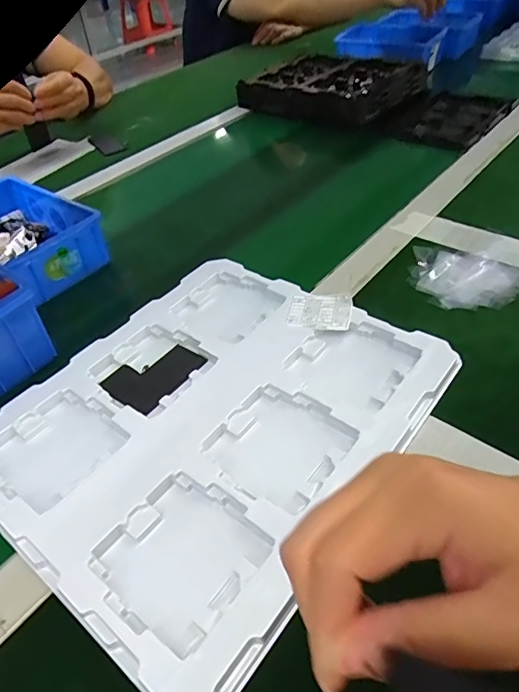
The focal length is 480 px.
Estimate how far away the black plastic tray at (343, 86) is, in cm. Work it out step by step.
Endpoints: (236, 83), (414, 97)
Actual size ≈ 32.2 cm
Apparent size = sqrt((414 - 236)^2 + (97 - 83)^2) = 179 px
Distance = focal length * actual size / apparent size = 480 * 32.2 / 179 = 86.3 cm
